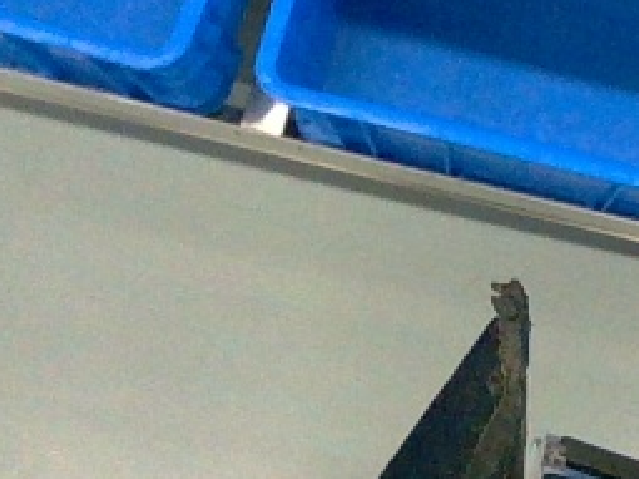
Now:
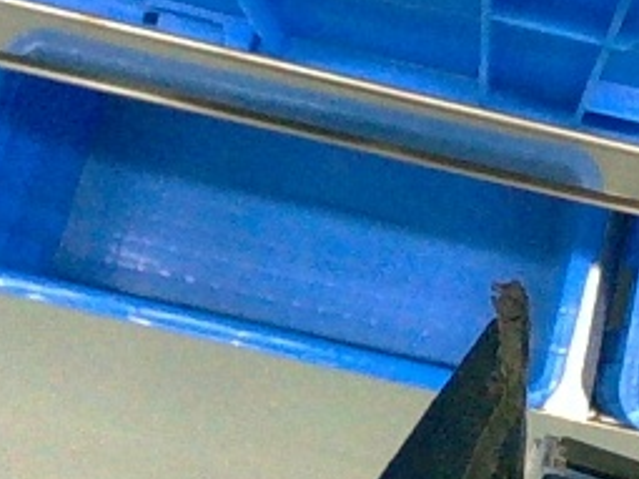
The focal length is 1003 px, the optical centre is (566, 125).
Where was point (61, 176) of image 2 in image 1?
[338, 38]
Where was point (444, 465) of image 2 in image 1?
on the gripper
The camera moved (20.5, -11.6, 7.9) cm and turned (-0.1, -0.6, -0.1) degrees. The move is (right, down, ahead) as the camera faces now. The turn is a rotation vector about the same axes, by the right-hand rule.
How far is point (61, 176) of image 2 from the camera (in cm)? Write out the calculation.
In image 1: (338, 38)
Lens distortion: small
Without the rotation = (338, 38) rotated by (0.1, 0.6, 0.1) degrees = (349, 36)
Parallax in x = 349 − 61 = 288 px
Pixels from centre = 349 − 566 = -217 px
Depth = (focal length × move right − pixels from centre × move ahead) / parallax = (1003 × 20.5 − (-217) × 7.9) / 288 = (20561.5 − (-1714.3)) / 288 = 22275.8 / 288 = 77.3 cm
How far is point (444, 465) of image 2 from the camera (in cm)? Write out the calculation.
In image 1: it moves with the camera, so can't triangulate
Depth by eye ≈ 7.4 cm
